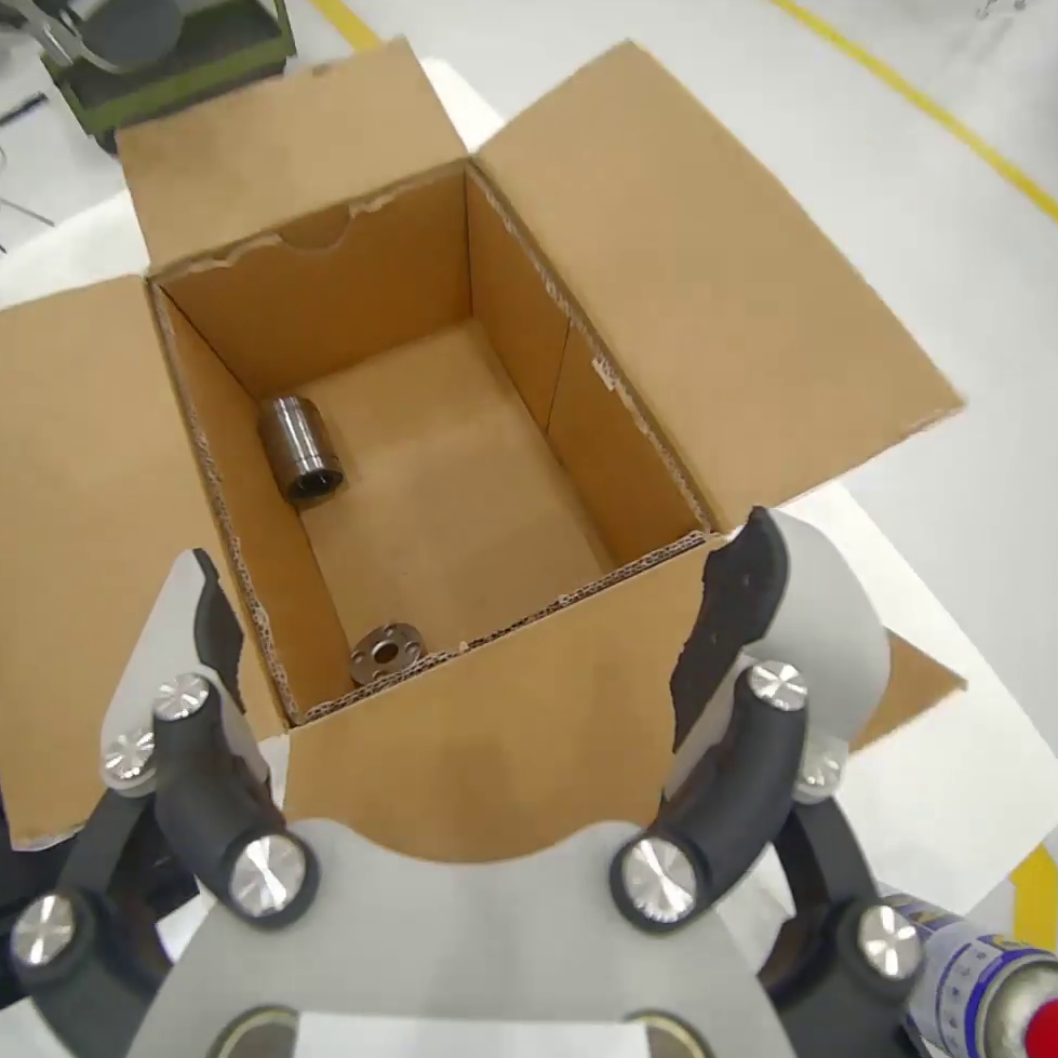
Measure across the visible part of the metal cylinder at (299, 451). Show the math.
True size ≈ 8.8 cm
Endpoints: (277, 398), (320, 500)
Apparent size = sqrt((320 - 277)^2 + (500 - 398)^2) = 111 px
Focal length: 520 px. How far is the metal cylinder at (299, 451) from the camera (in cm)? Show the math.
Depth = focal length * true size / apparent size = 520 * 8.8 / 111 = 41.2 cm
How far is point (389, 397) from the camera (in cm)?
46.2
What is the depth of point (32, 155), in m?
1.49
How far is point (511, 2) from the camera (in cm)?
175.5
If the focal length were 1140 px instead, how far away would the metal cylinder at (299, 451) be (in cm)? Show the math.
Depth = focal length * true size / apparent size = 1140 * 8.8 / 111 = 90.4 cm
